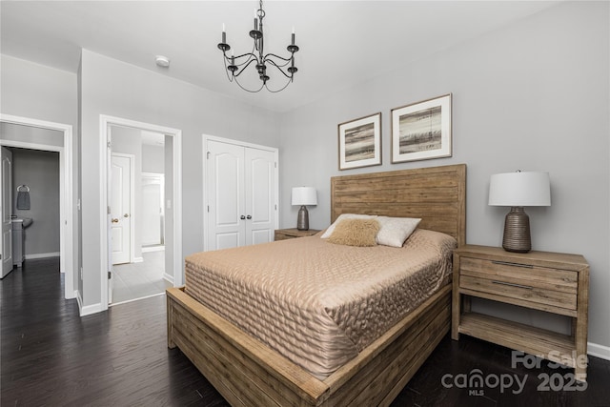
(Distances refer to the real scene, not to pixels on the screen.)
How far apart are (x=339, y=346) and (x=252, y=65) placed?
2.94 m

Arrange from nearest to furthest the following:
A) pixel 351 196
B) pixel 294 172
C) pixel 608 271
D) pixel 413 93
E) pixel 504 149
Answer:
pixel 608 271
pixel 504 149
pixel 413 93
pixel 351 196
pixel 294 172

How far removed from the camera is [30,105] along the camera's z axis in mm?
2822

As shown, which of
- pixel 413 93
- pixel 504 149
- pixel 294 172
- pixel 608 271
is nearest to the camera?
pixel 608 271

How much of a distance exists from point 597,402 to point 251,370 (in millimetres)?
1969

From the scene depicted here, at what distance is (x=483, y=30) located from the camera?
2342 mm

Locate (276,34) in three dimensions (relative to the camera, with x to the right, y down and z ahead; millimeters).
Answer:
(-262, -1574, 2377)

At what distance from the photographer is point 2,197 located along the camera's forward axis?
3.90 meters

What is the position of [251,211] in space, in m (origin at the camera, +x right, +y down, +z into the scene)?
(-0.87, 0.12, 4.10)

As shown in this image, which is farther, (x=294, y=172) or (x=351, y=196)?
(x=294, y=172)

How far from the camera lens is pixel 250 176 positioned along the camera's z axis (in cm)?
409

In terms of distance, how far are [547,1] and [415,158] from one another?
153 cm

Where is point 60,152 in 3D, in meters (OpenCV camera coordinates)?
(-3.54, -0.73, 3.69)

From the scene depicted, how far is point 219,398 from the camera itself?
1.49 m

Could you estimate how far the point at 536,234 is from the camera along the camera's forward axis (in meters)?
2.11

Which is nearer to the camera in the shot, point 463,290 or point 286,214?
point 463,290

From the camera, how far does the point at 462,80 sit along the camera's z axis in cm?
250

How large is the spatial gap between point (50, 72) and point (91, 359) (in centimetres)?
321

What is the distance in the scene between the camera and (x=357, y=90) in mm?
3379

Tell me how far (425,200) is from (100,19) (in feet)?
11.3

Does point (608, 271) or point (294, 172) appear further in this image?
point (294, 172)

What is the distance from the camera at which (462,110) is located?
98.4 inches

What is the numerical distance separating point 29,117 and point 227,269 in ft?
10.3
